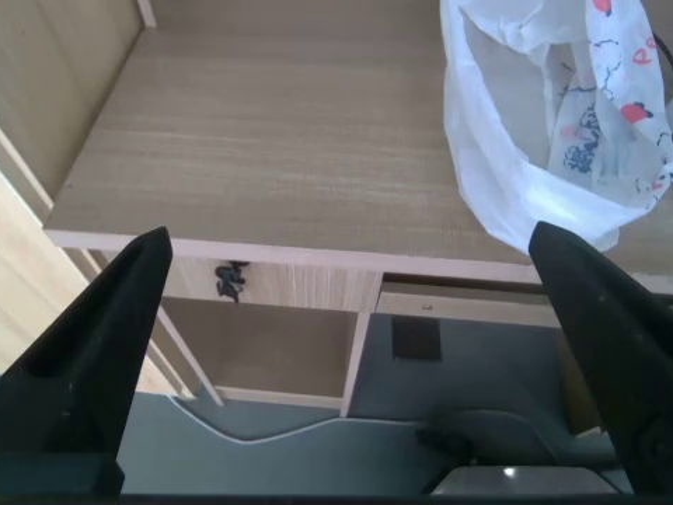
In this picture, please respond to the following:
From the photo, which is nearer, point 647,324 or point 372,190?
point 647,324

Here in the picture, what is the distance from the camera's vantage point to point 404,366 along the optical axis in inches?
44.06

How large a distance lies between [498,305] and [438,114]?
22.4 centimetres

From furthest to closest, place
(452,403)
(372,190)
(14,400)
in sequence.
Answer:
(452,403) > (372,190) > (14,400)

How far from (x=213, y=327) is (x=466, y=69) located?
2.156ft

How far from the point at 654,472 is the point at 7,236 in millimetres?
578

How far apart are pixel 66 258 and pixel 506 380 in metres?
0.98

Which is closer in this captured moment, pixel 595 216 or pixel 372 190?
pixel 595 216

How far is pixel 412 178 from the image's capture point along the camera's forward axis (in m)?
0.47

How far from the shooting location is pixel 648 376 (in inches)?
3.40

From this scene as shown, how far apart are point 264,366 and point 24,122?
680mm

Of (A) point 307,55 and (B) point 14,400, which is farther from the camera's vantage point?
(A) point 307,55

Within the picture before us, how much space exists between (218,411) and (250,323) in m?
0.23

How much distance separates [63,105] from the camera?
460mm

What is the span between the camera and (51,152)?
44.7 cm

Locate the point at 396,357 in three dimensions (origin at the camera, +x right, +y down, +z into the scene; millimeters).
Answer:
(143, 254, 1131)

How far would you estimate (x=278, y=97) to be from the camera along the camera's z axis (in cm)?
53.3

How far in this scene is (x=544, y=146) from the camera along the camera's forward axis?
0.50 m

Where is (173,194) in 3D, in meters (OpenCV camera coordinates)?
(-0.158, -0.056, 0.443)

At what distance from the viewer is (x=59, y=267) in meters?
0.53

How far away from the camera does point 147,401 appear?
1041 millimetres

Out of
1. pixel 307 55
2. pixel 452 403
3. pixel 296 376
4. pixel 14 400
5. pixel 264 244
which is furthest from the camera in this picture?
pixel 452 403

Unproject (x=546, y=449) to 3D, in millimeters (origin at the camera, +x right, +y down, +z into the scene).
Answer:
(457, 432, 1038)
